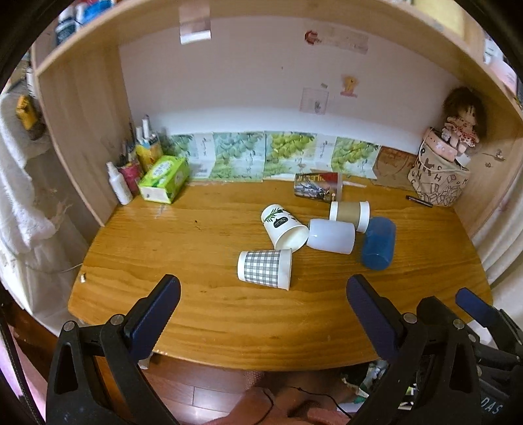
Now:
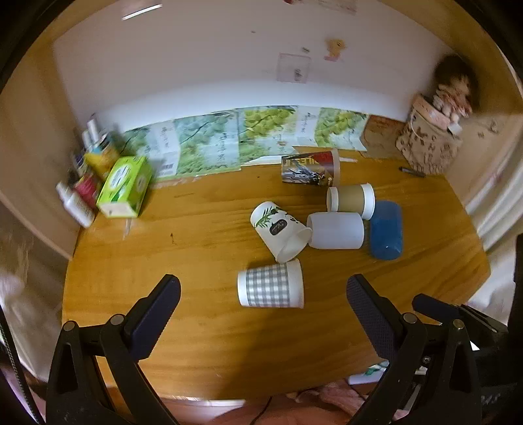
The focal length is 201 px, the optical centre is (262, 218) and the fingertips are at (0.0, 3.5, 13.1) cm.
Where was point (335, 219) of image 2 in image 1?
[331, 225]
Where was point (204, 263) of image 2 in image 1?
[217, 246]
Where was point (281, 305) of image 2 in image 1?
[271, 284]
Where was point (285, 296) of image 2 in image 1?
[274, 277]
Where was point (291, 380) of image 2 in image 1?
[269, 357]
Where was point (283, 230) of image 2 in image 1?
[284, 224]
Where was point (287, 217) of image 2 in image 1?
[289, 216]
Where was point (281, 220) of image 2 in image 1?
[284, 217]
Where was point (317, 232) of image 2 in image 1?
[313, 233]
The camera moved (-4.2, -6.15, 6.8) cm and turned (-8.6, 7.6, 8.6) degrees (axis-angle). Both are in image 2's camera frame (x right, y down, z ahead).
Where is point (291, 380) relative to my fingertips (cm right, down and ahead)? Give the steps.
In image 1: (269, 357)
Lens distortion: too large to triangulate
Depth: about 22.2 cm
Right of the camera: about 4.4 cm
Down from the camera: about 23.6 cm
Offset = (right, down, depth) - fingertips = (4.4, 23.6, 22.2) - (0.0, 3.5, 13.1) = (4.4, 20.1, 9.1) cm
Between the fingers? no
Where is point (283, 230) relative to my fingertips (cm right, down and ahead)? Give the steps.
In image 1: (284, 224)
Lens distortion: small
With the camera's turn undone = (284, 224) rotated by (8.6, -7.6, -8.6) degrees = (256, 192)
Shift in y = 192 - 230 = -38 px
Pixels from centre = 192 - 218 = -26 px
Depth = (focal length * move down - pixels from centre * move ahead) / shift = (201 * (-6.15) - (-26) * 6.8) / (-38) = (-1236.15 - (-176.8)) / (-38) = -1059.35 / (-38) = 27.9 cm
Right of the camera = (x - centre x) * depth / focal length = (283 - 262) * 27.9 / 201 = 2.9 cm
Down from the camera = (y - centre y) * depth / focal length = (230 - 218) * 27.9 / 201 = 1.7 cm
Offset = (right, down, depth) - fingertips = (2.9, 1.7, 27.9) - (0.0, 3.5, 13.1) = (2.9, -1.8, 14.8) cm
Between the fingers? no
